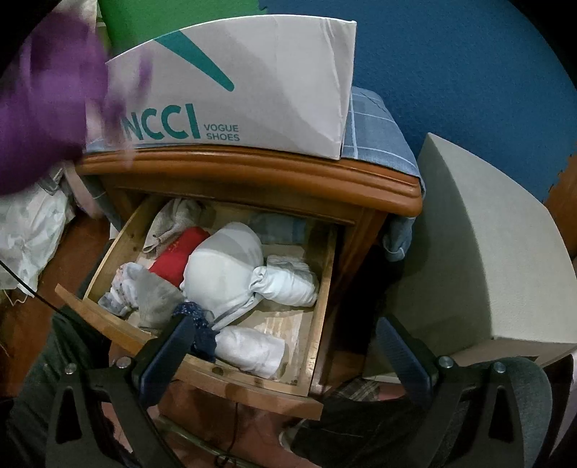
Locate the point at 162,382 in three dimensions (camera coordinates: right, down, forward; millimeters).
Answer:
(-50, 55, 68)

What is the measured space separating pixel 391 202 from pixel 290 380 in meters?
0.252

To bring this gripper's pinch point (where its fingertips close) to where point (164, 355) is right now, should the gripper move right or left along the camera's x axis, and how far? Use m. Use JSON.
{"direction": "left", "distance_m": 0.051}

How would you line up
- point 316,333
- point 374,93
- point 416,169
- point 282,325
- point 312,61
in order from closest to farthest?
point 312,61
point 416,169
point 316,333
point 282,325
point 374,93

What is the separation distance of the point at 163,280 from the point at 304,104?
0.957 ft

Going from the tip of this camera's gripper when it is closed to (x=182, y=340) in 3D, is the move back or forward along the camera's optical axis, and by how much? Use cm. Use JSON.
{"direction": "back", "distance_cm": 3.7}

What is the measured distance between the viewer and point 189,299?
28.3 cm

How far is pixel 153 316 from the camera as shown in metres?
0.259

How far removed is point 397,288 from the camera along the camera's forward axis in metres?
0.379

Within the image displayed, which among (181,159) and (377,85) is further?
(377,85)

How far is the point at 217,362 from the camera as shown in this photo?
0.244 metres

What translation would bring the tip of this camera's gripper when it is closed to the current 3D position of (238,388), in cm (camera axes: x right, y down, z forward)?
(-4.0, 8.0, 2.5)

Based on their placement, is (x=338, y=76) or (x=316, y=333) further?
(x=316, y=333)

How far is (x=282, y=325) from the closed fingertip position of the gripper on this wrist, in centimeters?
19.5

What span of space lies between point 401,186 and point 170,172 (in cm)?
21.9

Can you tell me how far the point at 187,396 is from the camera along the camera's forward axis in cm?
42.7

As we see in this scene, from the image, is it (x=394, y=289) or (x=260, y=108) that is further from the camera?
(x=394, y=289)

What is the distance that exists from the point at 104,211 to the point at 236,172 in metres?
0.342

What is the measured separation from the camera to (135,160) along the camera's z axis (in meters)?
0.196

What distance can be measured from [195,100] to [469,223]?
12.05 inches

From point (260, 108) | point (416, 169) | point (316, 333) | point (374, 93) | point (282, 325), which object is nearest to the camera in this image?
point (260, 108)

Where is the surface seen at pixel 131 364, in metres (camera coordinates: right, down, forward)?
(-0.059, 0.044, 0.061)

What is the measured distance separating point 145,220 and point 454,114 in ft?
2.478

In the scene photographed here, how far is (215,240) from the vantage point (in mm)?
307

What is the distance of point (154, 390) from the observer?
61 millimetres

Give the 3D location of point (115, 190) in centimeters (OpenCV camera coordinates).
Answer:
(-29.8, -10.2, 29.6)

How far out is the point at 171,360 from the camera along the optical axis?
0.079 meters
